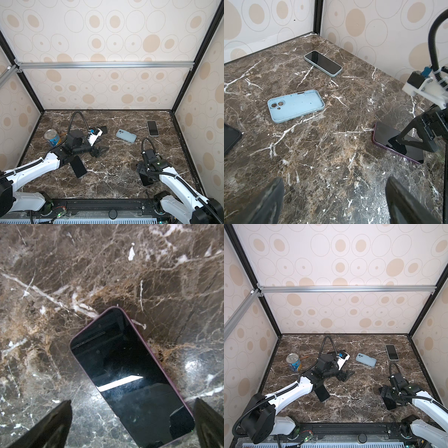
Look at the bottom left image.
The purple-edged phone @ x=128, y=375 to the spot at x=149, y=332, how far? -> 0.05 m
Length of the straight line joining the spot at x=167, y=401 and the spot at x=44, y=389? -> 0.15 m
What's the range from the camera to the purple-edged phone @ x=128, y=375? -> 0.13 m
